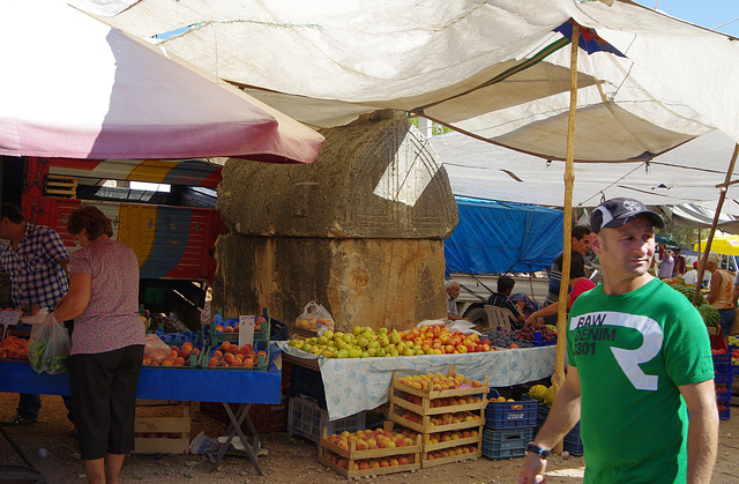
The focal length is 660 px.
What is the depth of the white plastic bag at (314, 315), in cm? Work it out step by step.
Edge pixels: (294, 323), (334, 323)
Actual span ≈ 37.7 cm
Span in the image = 334 - 294 = 40 px
Depth = focal length * actual span / span in the image = 660 * 37.7 / 40 = 622.1 cm
